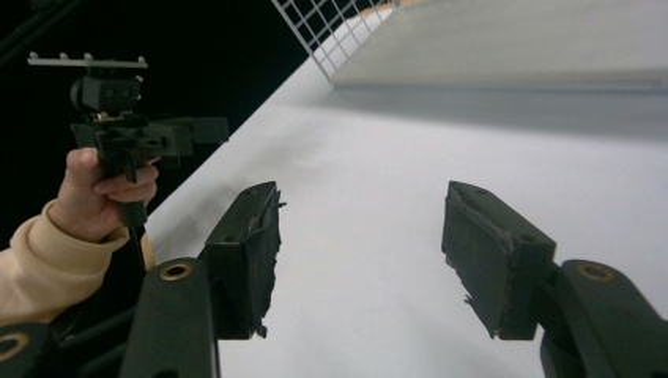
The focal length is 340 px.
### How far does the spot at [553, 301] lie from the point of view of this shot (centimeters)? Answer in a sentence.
By my estimate, the spot at [553, 301] is 6.1 cm from the camera.

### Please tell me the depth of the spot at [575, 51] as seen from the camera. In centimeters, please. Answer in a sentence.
Looking through the camera, the spot at [575, 51] is about 22.3 cm away.

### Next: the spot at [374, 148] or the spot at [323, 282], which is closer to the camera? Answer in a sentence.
Of the spot at [374, 148] and the spot at [323, 282], the lower depth value goes to the spot at [323, 282].

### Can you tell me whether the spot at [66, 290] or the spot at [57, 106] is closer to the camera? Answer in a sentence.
The nearer to the camera, of the spot at [66, 290] and the spot at [57, 106], is the spot at [66, 290].

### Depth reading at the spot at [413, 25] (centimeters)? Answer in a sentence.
From the lens, the spot at [413, 25] is about 40.1 cm away.

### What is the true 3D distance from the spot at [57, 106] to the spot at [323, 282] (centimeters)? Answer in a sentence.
The direct distance between the spot at [57, 106] and the spot at [323, 282] works out to 110.3 cm.

